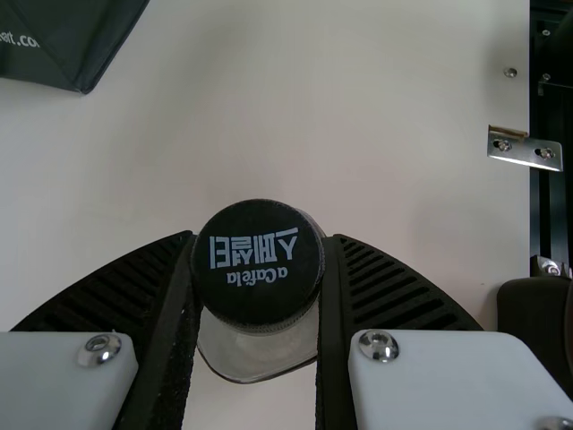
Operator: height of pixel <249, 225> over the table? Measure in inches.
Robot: Its height is 7.6 inches.
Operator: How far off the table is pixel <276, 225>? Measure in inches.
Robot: Its height is 7.6 inches.
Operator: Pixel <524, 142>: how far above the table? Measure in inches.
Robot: It's 0.0 inches up.
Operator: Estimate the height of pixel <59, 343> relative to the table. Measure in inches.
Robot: Its height is 8.7 inches.
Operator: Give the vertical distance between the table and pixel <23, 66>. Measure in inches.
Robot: Its height is 1.0 inches.
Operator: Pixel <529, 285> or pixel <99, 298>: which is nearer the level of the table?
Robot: It's pixel <529, 285>.
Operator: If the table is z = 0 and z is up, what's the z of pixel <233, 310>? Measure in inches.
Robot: It's 7.6 inches up.
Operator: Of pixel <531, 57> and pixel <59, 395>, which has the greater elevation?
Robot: It's pixel <59, 395>.
